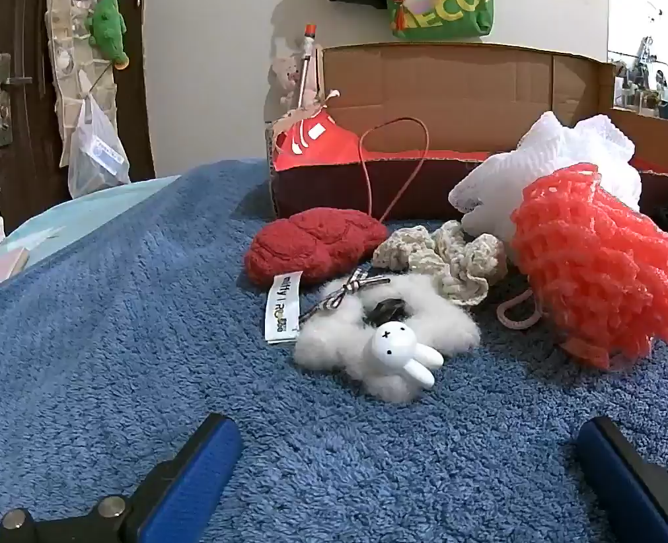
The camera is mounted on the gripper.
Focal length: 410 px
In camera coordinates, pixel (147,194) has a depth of 462 millimetres.
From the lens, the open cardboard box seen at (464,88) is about 441 millimetres away.
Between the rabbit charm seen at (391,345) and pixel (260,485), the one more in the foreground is pixel (260,485).
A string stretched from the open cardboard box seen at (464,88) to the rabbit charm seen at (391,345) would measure 430 millimetres.
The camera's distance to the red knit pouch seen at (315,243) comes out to 183 millimetres.
